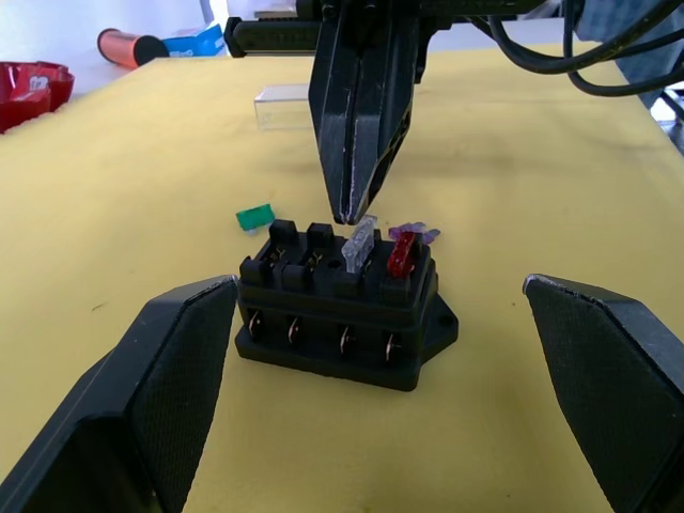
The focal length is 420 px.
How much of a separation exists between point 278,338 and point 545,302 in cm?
8.6

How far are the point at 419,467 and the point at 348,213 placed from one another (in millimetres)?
82

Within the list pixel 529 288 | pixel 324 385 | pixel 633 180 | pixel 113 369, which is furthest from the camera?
pixel 633 180

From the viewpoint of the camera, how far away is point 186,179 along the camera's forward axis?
264 mm

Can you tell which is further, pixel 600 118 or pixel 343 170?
pixel 600 118

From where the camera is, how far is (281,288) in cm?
13.6

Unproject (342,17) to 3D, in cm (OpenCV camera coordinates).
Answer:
(0.1, -7.8, 13.8)

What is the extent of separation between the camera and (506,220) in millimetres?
188

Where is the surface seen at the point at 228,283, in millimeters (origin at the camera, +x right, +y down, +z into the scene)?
(-26, 7, 98)

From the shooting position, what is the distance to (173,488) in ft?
0.22

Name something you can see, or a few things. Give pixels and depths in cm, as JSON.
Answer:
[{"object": "fuse box", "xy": [339, 312], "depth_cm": 13.2}, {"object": "seated red fuse", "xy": [403, 253], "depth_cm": 13.0}, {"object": "pale grey fuse", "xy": [359, 245], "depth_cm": 13.5}]

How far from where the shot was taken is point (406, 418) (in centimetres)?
12.0

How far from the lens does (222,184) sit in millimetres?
251

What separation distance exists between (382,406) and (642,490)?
0.234 ft

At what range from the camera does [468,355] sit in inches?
5.27

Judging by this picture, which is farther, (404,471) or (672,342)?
(404,471)

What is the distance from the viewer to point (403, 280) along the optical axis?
0.12 metres

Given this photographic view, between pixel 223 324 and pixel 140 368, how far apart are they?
0.03m
